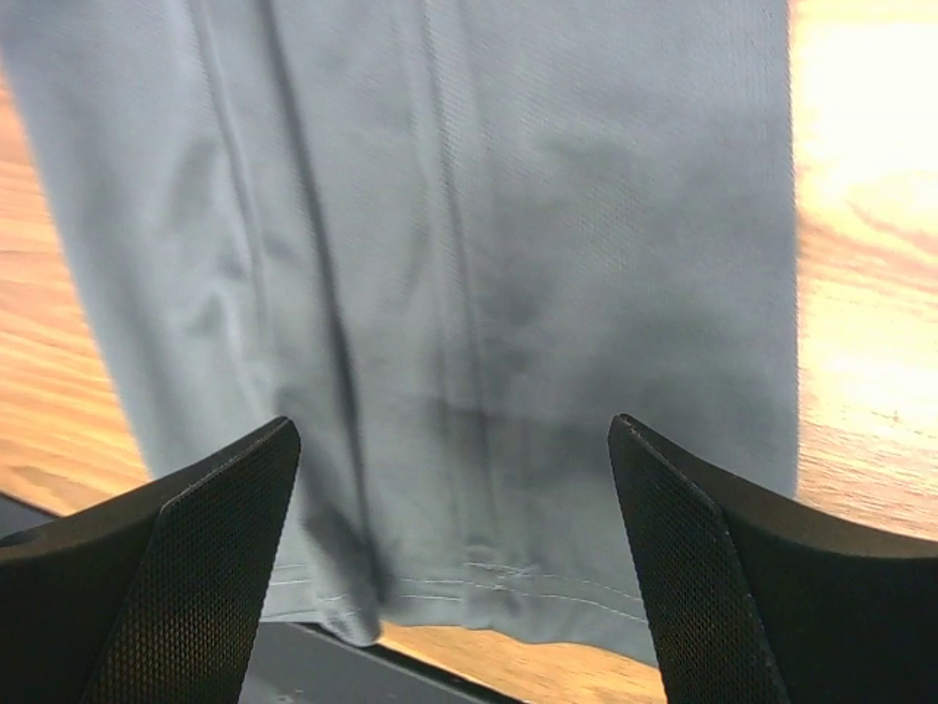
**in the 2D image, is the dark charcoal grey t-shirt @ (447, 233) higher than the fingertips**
yes

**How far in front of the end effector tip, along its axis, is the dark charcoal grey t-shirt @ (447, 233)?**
5.8 cm

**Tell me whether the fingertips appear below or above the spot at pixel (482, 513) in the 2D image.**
above

